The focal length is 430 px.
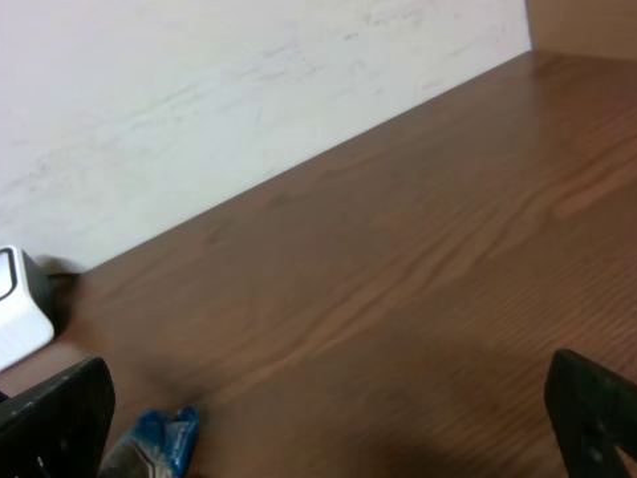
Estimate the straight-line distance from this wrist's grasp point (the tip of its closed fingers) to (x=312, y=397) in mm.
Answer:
207

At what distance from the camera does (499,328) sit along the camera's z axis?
0.913 ft

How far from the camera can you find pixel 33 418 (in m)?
0.07

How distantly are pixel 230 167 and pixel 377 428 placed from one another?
1.400 ft

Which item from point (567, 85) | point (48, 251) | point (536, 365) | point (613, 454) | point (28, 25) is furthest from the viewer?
point (48, 251)

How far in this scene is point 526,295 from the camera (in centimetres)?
29.2

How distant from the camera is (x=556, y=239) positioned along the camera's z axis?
1.059 feet

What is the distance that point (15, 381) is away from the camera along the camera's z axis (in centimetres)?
43.7

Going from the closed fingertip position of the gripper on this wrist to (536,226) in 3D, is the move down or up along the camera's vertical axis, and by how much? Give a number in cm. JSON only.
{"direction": "up", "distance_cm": 4.5}

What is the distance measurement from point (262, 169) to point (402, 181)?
0.22 meters

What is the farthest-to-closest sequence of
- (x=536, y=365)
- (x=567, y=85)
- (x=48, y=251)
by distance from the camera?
(x=48, y=251)
(x=567, y=85)
(x=536, y=365)

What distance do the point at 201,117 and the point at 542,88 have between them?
0.43m

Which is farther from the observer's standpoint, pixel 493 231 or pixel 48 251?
pixel 48 251

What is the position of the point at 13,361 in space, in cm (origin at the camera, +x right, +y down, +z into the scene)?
(-32.6, 13.2, 46.1)

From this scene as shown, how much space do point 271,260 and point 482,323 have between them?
8.86 inches

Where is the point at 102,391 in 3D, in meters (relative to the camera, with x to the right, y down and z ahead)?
(-0.046, 0.032, 0.092)

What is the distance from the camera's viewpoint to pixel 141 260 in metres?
0.55

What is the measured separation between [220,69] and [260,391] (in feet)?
1.31

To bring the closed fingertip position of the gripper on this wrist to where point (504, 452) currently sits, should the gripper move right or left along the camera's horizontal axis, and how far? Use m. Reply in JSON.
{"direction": "right", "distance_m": 0.095}

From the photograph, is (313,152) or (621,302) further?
(313,152)

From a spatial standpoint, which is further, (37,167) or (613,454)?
(37,167)

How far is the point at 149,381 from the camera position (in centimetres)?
36.2

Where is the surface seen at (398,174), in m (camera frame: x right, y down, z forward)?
(0.092, -0.074, 0.491)

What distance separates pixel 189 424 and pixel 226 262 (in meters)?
0.21

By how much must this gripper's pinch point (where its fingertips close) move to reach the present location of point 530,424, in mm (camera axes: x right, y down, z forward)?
(111, 63, 129)

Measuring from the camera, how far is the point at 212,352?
363 millimetres

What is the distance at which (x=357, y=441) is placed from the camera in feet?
0.83
